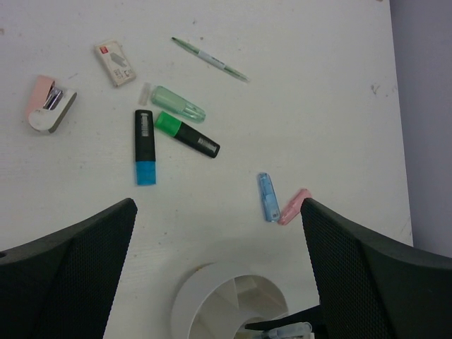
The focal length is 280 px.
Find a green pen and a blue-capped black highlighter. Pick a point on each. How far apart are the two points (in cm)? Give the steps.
Green pen: at (210, 58), depth: about 45.0 cm
Blue-capped black highlighter: at (144, 146), depth: about 37.9 cm
Difference in the image plane: about 17.3 cm
Depth difference = 45.0 - 37.9 = 7.1 cm
Distance = sqrt(difference in the image plane^2 + depth difference^2) = sqrt(17.3^2 + 7.1^2) = 18.7 cm
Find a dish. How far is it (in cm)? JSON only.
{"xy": [189, 296], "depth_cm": 35.3}
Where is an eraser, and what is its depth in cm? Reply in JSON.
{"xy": [115, 63], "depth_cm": 36.7}
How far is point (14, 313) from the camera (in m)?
0.067
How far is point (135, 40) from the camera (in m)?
0.396
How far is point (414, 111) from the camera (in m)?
0.704
